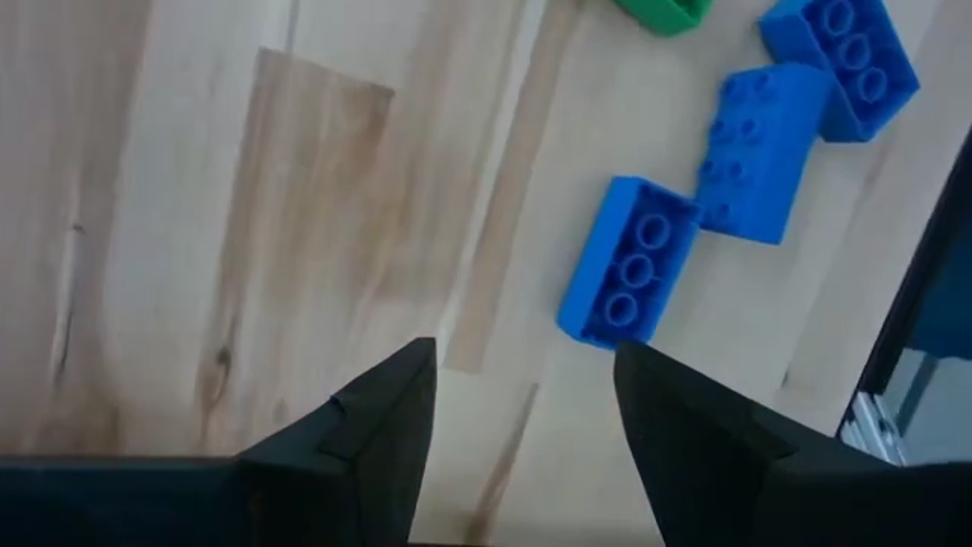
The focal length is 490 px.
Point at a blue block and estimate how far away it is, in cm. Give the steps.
Position in the image: (646, 225)
Endpoints: (597, 346), (661, 188)
Span in the image = sqrt((661 - 597)^2 + (346 - 188)^2) = 170 px
True span: about 6.6 cm
Distance from the camera = focal length * true span / span in the image = 490 * 6.6 / 170 = 19.0 cm
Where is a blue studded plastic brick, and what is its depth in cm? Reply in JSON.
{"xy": [831, 35], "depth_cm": 18.6}
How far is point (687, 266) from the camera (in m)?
0.222
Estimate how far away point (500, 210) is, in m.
0.193
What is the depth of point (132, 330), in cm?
17.0
